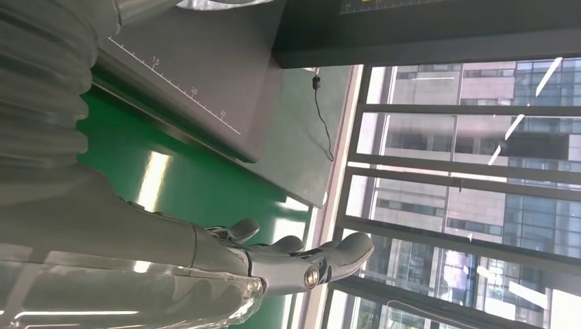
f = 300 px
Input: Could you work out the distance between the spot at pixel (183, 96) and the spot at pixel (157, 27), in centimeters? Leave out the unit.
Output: 6.3
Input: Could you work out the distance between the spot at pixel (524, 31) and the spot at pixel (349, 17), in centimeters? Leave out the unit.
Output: 18.0
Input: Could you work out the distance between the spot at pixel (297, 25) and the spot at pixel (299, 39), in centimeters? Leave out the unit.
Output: 2.2
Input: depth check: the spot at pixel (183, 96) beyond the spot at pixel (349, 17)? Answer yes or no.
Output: No.
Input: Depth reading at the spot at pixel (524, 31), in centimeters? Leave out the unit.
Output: 27.5
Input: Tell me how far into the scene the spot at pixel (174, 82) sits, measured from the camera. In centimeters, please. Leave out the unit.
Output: 27.3
